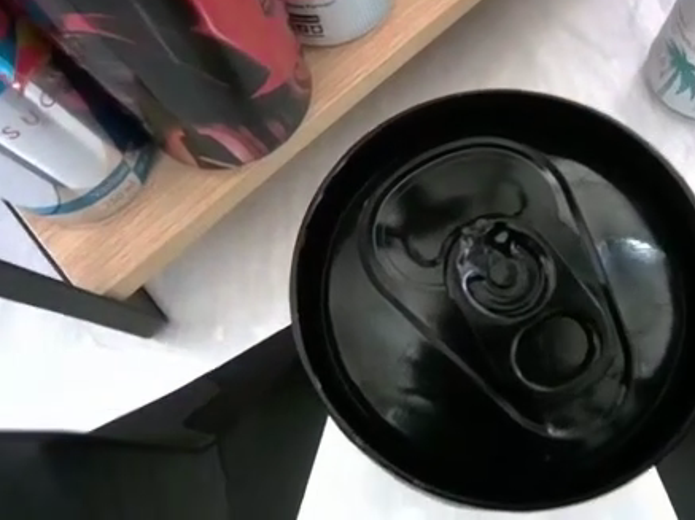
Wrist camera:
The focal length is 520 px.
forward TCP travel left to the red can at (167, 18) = 4.1 cm.
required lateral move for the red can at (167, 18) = Left.
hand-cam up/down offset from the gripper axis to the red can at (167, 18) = Up by 6.3 cm.
